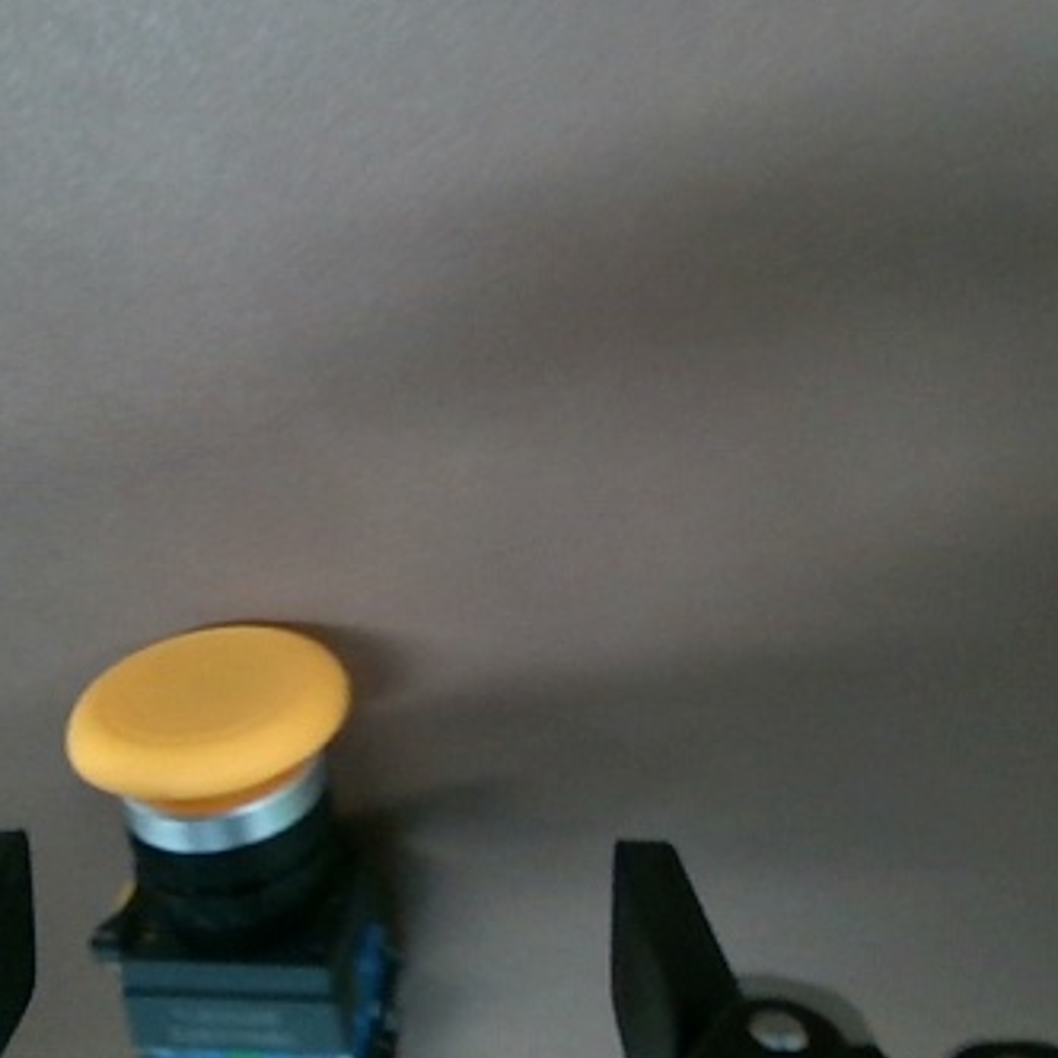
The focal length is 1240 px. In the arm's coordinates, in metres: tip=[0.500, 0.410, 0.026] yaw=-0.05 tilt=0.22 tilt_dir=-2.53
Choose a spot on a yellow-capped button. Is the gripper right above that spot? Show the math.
Yellow-capped button: pixel (221, 865)
Spot straight below the gripper: (346, 852)
Error right in the picture ≈ -0.013 m
Error up in the picture ≈ 0.005 m
Picture right, in the arm's axes = (cos(yaw), sin(yaw)) = (cos(-0.05), sin(-0.05)) = (0.999, -0.050)
Picture up, in the arm's axes = (-sin(yaw), cos(yaw)) = (0.050, 0.999)
Move = error right × picture right + error up × picture up = -0.013 × (0.999, -0.050) + 0.005 × (0.050, 0.999) = (-0.013, 0.006) m
New position = tip + move = (0.500, 0.410) + (-0.013, 0.006) = (0.487, 0.416) m
Length of the move = √((-0.013)² + 0.006²) = 0.014 m
Lined up (within 0.02 m)? 0.014 < 0.02, so yes
